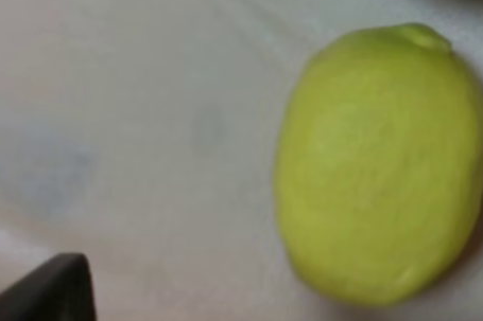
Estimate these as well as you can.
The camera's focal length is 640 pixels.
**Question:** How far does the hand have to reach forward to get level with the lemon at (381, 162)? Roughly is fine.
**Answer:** 0.04m.

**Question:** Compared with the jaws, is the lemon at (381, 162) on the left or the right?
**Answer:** Right.

